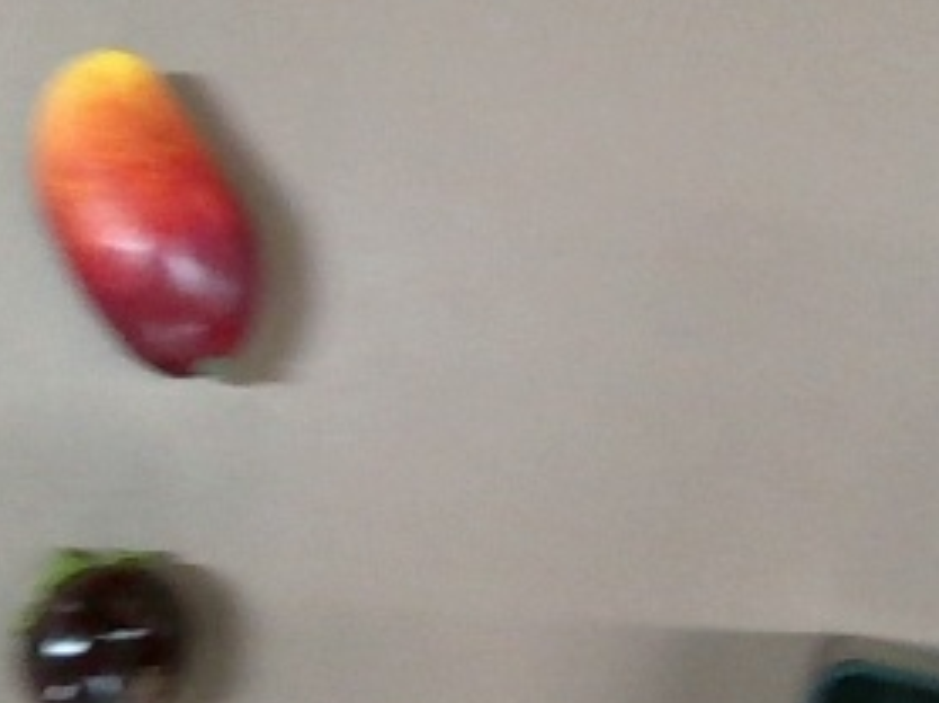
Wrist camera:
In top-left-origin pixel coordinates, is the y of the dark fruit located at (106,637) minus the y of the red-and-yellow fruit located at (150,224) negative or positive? positive
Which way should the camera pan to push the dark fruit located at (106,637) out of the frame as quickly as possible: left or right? right
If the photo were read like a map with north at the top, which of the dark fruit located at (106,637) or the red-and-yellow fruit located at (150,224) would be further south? the dark fruit
